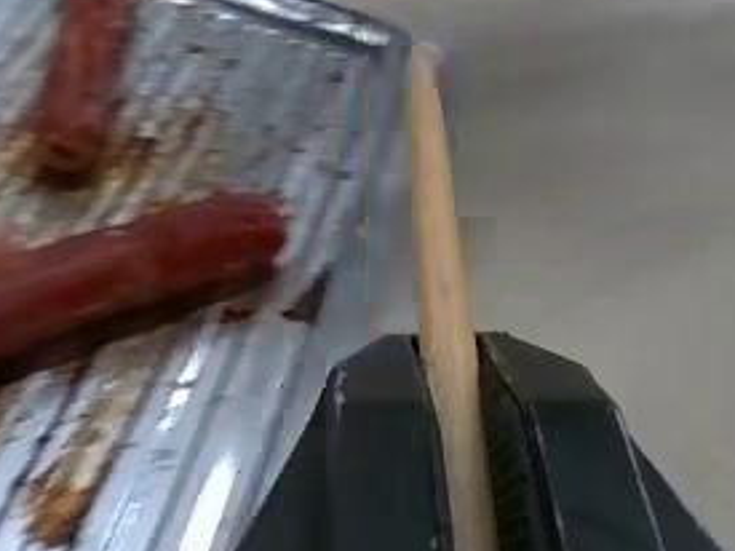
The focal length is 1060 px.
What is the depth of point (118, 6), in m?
0.28
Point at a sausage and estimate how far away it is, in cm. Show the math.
Location: (22, 295)
Edges: (32, 246), (61, 332)
Size in pixels = sqrt((61 - 32)^2 + (332 - 246)^2) = 91 px
Physical size ≈ 1.7 cm
Depth = focal length * physical size / size in pixels = 1060 * 1.7 / 91 = 19.8 cm
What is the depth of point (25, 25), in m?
0.28
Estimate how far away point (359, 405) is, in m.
0.08
